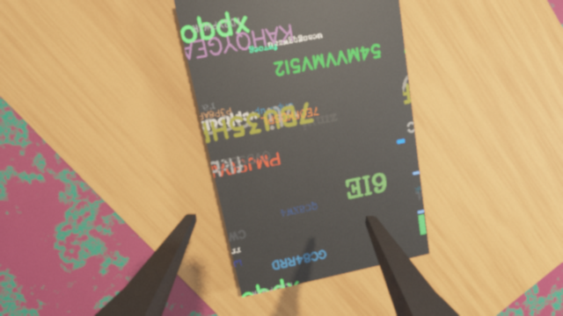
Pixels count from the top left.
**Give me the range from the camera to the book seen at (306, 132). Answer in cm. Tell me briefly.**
Its depth is about 20.0 cm.

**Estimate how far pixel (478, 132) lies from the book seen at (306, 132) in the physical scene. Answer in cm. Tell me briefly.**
Best guess: 13.2 cm.

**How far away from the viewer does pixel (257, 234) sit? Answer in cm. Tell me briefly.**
20.7 cm, roughly.

